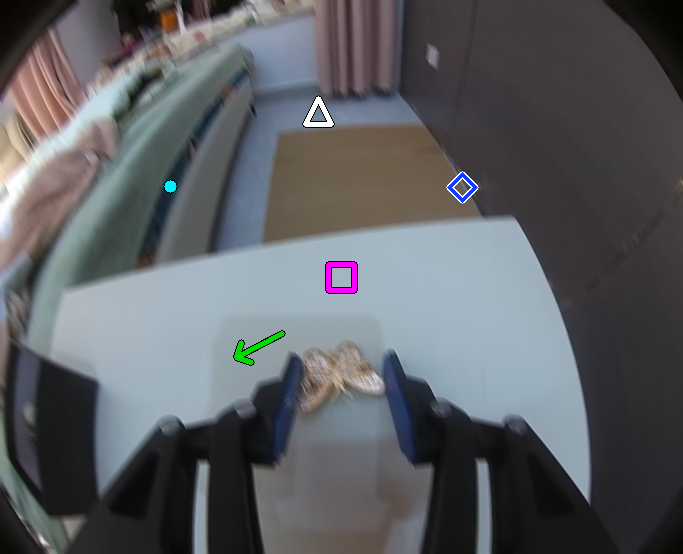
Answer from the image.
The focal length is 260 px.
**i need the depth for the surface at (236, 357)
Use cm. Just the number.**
13.5

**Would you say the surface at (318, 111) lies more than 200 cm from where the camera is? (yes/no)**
No

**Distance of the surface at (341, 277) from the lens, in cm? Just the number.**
15.4

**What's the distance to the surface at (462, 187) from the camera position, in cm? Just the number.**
81.1

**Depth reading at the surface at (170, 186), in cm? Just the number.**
43.3

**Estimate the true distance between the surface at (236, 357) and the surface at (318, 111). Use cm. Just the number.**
138.3

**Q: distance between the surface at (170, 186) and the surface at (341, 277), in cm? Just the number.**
50.3

